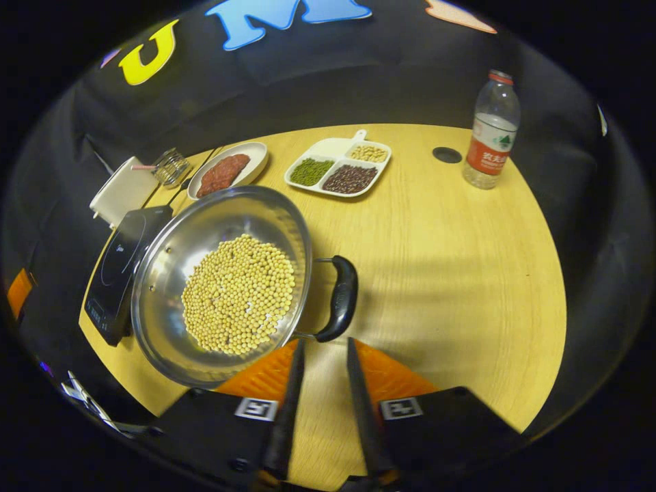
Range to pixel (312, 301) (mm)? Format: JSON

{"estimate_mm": 238}

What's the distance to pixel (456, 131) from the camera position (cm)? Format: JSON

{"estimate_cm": 36.7}

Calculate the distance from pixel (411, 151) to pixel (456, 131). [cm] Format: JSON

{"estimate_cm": 16.5}

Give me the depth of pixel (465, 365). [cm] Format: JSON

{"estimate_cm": 15.5}

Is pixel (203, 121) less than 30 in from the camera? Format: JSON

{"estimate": true}

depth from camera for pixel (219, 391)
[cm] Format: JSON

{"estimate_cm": 6.7}

